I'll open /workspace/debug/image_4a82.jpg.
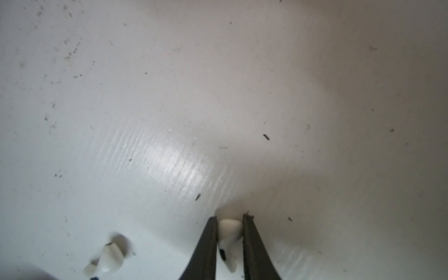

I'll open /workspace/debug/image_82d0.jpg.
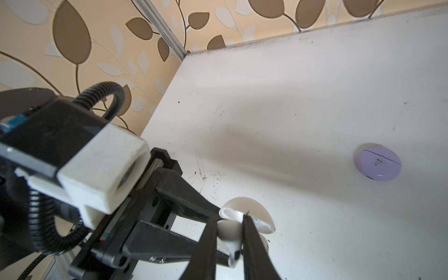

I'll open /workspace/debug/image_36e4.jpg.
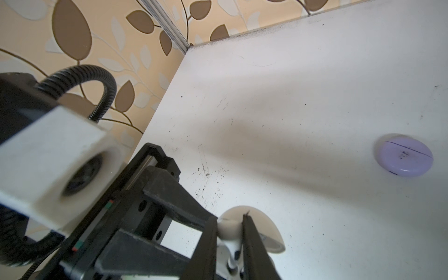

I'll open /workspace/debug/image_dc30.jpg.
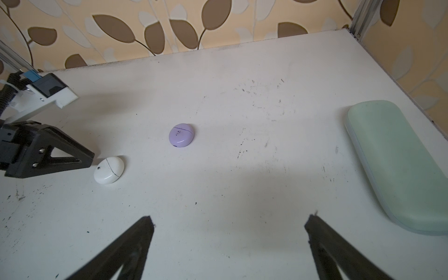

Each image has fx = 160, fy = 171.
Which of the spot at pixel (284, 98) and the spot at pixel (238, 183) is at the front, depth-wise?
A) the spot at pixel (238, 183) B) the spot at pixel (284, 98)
A)
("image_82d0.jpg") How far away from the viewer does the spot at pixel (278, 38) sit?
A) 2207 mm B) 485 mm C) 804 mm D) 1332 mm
B)
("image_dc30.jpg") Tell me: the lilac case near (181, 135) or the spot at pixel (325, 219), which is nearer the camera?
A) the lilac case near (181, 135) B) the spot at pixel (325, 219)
B)
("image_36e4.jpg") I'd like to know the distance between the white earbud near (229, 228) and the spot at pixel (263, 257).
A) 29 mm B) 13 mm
A)
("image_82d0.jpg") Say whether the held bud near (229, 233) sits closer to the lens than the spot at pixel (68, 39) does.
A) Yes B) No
A)
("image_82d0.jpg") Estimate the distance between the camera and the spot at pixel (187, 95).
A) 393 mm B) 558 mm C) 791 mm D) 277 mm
B)
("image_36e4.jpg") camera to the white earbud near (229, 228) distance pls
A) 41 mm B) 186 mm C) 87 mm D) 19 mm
C)
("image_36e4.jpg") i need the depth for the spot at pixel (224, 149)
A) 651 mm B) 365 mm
B)
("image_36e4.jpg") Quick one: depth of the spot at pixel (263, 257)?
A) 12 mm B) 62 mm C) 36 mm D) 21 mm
B)
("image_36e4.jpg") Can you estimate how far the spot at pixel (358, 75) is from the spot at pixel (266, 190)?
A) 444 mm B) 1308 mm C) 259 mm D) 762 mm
C)
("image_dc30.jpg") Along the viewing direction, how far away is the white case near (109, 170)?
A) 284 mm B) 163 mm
A)
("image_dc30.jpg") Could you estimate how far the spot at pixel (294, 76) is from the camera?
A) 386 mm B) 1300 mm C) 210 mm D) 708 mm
A)
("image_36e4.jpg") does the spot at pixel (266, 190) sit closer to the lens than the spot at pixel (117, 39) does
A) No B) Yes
B)
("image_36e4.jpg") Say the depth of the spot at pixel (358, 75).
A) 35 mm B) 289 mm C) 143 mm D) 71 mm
B)
